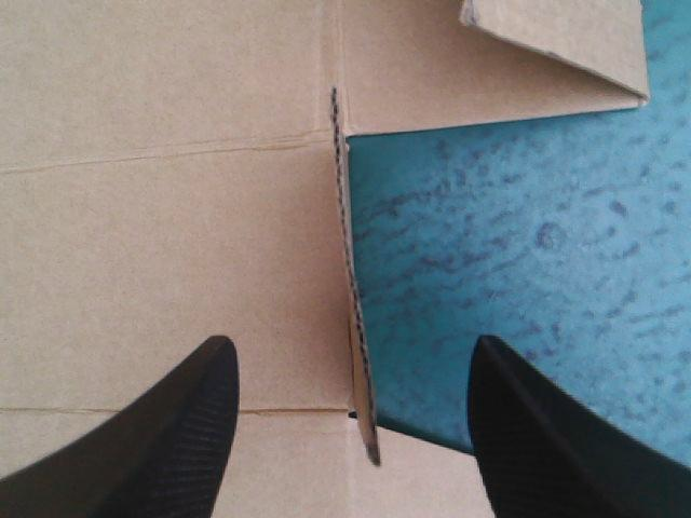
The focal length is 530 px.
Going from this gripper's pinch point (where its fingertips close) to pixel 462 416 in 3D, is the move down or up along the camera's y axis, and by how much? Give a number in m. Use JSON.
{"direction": "down", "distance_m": 0.032}

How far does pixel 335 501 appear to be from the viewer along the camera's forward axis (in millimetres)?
196

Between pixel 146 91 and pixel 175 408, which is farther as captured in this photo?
pixel 146 91

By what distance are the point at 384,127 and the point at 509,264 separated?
0.218ft

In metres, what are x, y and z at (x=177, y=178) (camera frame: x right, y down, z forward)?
(-0.065, -0.022, 0.210)

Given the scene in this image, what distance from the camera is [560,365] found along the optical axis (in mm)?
184

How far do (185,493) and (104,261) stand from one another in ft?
0.48

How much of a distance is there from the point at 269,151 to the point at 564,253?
4.44 inches

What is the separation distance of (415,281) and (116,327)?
0.390ft

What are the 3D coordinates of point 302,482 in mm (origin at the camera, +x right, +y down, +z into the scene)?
(-15, 92, 199)

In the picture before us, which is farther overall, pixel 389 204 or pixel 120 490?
pixel 389 204

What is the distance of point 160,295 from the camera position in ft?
0.69

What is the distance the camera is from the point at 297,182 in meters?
0.20

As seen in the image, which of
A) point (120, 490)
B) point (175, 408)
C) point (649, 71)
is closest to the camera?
point (120, 490)

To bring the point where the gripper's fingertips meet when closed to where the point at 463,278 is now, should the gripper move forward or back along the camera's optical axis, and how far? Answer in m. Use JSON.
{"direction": "forward", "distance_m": 0.068}

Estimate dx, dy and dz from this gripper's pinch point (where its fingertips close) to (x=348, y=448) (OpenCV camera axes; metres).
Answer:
(0.000, 0.046, 0.074)

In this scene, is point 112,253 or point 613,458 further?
point 112,253

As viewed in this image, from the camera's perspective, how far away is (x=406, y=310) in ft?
0.64

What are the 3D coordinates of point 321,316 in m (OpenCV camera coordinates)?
(-0.009, 0.031, 0.198)

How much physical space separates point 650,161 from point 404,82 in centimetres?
8.8

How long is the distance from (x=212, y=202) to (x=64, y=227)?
0.06 metres

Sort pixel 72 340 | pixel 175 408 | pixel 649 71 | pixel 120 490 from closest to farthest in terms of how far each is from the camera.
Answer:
pixel 120 490 < pixel 175 408 < pixel 649 71 < pixel 72 340

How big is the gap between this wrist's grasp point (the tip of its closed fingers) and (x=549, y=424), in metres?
0.05

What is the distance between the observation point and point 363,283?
19.7cm

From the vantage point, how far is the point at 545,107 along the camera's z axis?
187 mm

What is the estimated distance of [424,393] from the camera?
0.19 metres

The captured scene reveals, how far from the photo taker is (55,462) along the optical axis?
7.1 cm
